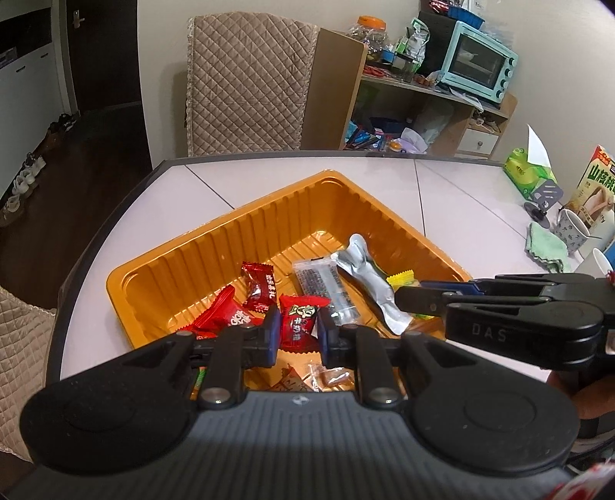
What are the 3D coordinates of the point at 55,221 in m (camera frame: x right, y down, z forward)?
(-1.365, -0.122, 1.157)

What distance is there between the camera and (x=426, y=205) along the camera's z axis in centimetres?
43.4

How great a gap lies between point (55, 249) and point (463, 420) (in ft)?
5.298

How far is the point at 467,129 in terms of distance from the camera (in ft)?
3.410

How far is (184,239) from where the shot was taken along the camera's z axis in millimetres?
231

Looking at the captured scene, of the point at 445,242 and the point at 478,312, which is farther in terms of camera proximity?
the point at 445,242

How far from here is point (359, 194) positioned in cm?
30.9

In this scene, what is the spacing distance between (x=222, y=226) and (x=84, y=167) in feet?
6.286

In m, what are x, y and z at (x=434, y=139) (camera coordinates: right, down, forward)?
(0.629, -0.486, 1.177)

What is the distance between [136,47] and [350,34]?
1993mm

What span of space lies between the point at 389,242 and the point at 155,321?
0.244 m

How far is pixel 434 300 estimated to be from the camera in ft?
0.524

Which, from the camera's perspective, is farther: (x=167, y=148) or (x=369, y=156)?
(x=167, y=148)

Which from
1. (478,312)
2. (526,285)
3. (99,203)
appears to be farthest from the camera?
(99,203)

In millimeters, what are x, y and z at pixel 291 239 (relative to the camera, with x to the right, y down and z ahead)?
(-11, -5, 322)

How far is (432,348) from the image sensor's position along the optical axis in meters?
0.083

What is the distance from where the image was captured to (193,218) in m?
0.339

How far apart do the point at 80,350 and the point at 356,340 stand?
26.7 centimetres

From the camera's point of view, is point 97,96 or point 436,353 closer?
point 436,353

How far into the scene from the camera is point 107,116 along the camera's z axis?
1.965 meters

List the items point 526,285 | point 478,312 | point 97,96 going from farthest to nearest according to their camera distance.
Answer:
point 97,96, point 526,285, point 478,312

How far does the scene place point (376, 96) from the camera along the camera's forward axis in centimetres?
122.5

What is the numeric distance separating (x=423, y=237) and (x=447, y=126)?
1113 millimetres
